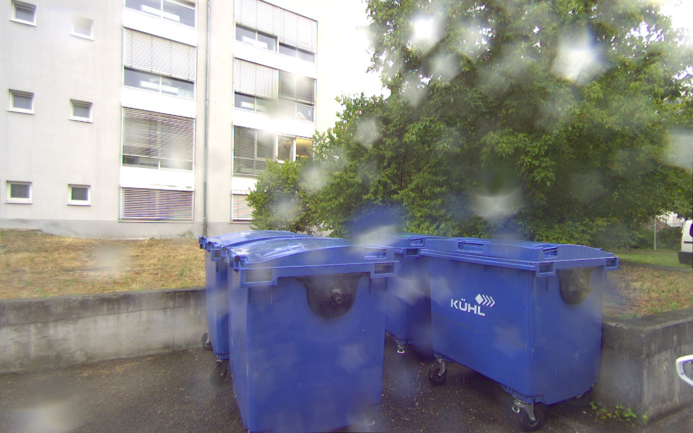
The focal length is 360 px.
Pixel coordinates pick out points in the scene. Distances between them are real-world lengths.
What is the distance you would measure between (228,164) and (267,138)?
229 cm

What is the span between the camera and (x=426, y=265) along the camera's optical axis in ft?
11.0

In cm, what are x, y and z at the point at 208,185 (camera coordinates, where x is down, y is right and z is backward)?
(-144, -635, -1600)

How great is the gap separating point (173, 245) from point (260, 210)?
11.5 ft

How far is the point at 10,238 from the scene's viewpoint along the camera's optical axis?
9799 mm

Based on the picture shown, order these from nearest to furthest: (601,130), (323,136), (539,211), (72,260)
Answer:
(601,130)
(72,260)
(539,211)
(323,136)

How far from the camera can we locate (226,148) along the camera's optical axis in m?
16.5

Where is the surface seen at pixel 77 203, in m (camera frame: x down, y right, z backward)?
(-0.57, -10.24, -13.41)

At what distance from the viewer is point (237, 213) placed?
1669cm

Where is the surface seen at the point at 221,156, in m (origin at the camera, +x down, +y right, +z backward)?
(-2.77, -5.87, -16.32)

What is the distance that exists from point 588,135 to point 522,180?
197cm

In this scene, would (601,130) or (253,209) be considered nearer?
(601,130)

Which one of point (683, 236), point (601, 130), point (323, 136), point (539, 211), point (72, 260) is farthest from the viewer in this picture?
point (683, 236)

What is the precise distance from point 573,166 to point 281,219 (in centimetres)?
912

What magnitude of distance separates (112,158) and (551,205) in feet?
50.4

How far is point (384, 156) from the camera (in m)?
8.10

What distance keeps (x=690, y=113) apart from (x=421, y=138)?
5207 millimetres

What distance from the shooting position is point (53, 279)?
4711 mm

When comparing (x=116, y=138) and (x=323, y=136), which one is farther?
(x=116, y=138)

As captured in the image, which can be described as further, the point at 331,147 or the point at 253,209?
the point at 253,209

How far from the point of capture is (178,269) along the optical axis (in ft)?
18.1

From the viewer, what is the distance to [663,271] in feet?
19.9

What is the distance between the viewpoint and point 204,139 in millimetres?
15852
